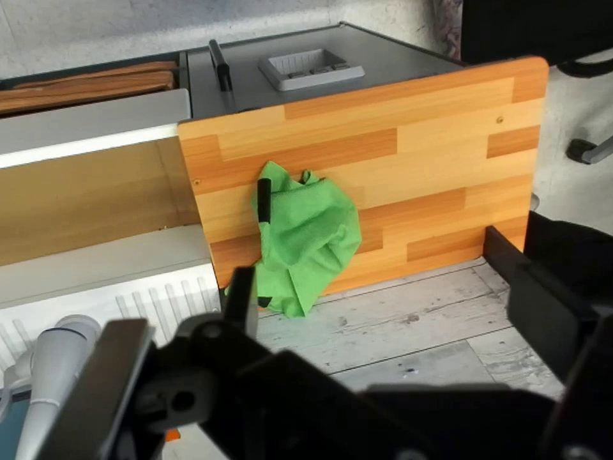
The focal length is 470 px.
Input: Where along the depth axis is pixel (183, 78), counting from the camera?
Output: 26.1 in
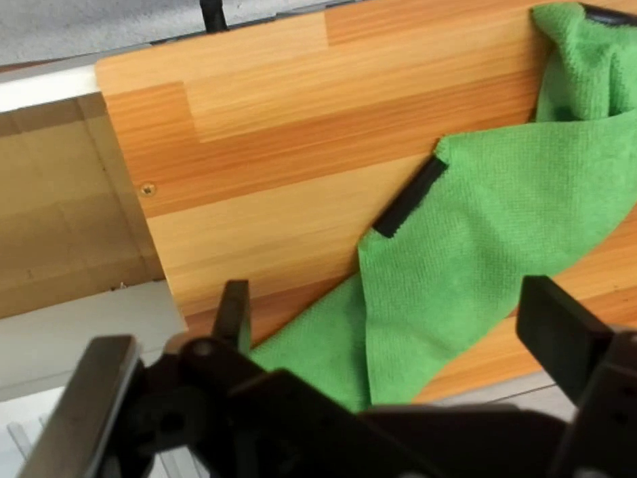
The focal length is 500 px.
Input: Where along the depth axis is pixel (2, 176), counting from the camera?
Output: 12.3 in
